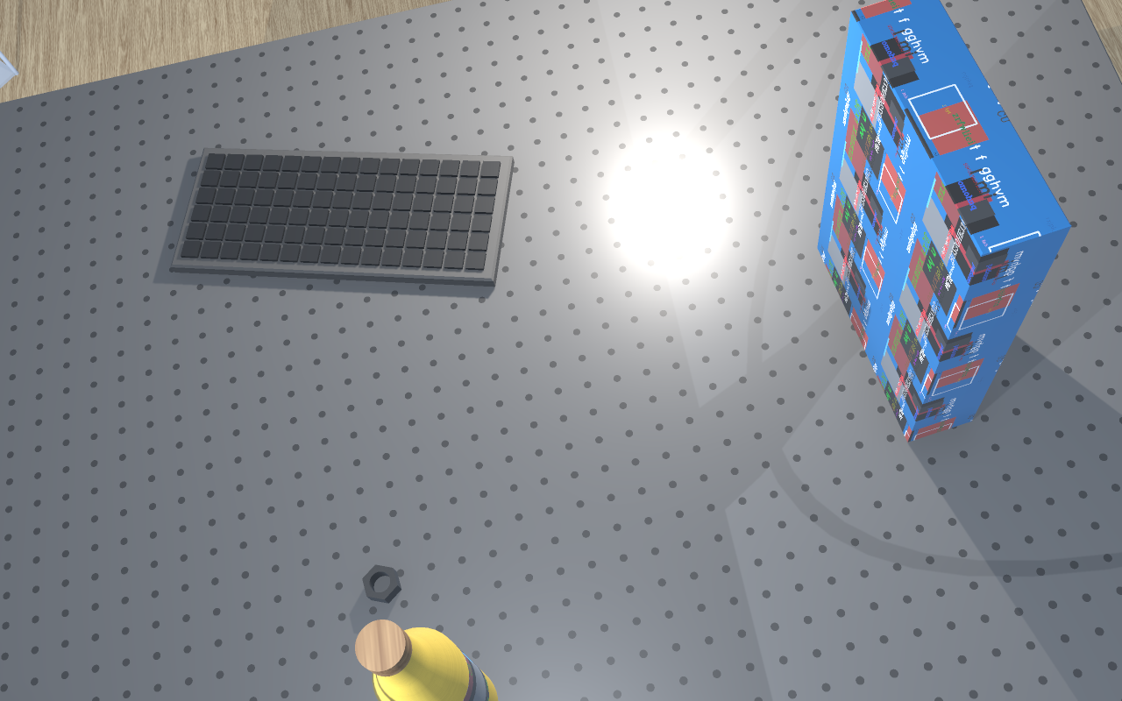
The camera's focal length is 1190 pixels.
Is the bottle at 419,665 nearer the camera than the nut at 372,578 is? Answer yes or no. yes
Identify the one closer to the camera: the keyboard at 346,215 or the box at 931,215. the box
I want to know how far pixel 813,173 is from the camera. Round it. roughly 1.06 metres
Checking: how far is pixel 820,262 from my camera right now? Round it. roughly 1.02 metres
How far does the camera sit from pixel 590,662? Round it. roughly 0.90 metres
